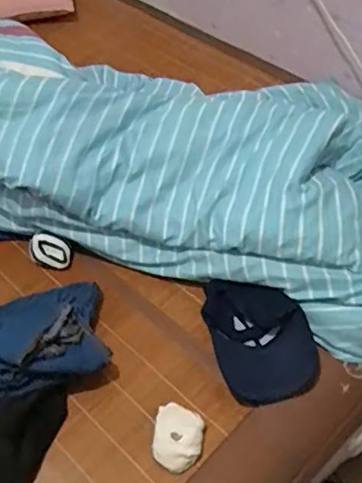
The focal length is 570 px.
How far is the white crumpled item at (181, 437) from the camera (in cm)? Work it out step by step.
Opposite edges: (174, 402), (174, 474)
Physical size ≈ 11.1 cm
Apparent size = 474 - 402 = 72 px
Depth = focal length * physical size / apparent size = 570 * 11.1 / 72 = 87.9 cm
